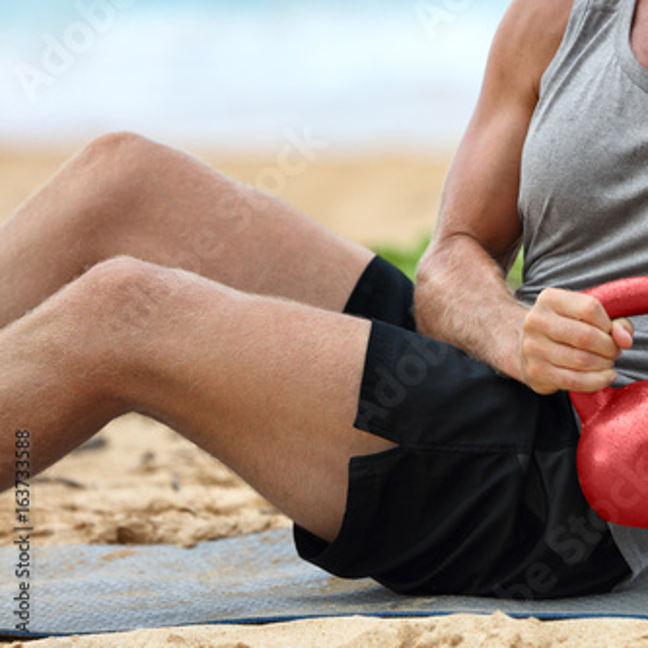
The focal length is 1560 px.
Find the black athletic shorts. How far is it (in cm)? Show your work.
Location: (462, 473)
Opposite edges: (345, 310), (547, 594)
Apparent span = sqrt((547 - 345)^2 + (594 - 310)^2) = 349 px
Physical span ≈ 34.1 cm
Depth = focal length * physical span / apparent span = 1560 * 34.1 / 349 = 152.4 cm
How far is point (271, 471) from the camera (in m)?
1.51
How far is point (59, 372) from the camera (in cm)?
145.7
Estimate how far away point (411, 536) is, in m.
1.54
